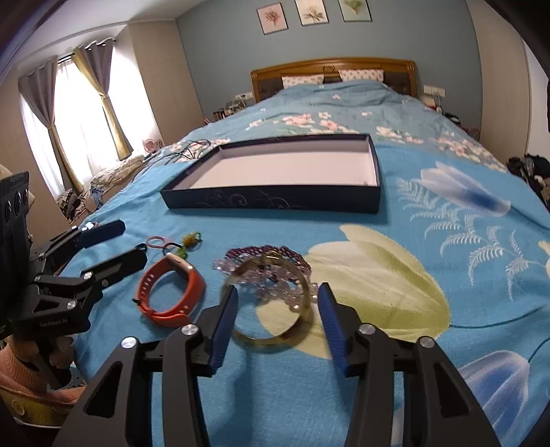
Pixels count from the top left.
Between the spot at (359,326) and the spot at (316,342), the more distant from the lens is the spot at (316,342).
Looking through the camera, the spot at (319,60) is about 1.56m away.
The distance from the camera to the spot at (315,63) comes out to 1.60m.
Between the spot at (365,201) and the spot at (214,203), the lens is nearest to the spot at (365,201).
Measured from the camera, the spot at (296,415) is 0.09m away.
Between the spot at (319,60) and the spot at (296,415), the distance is 2.47m.
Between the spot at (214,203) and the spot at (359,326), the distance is 0.23m.
